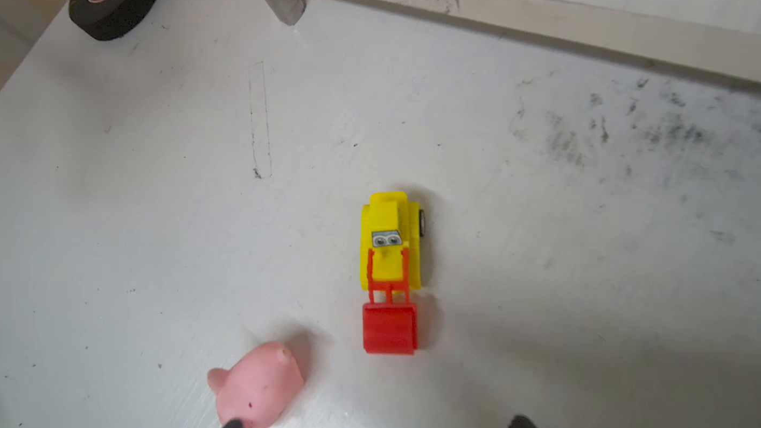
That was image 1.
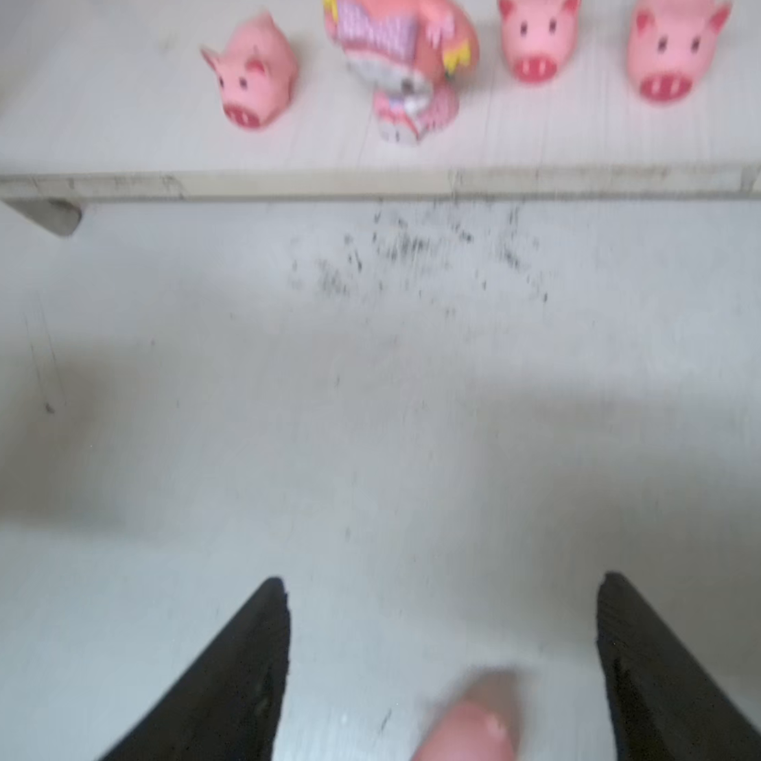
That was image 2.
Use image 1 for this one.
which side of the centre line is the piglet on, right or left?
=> Left
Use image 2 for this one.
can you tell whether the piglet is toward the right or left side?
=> Left
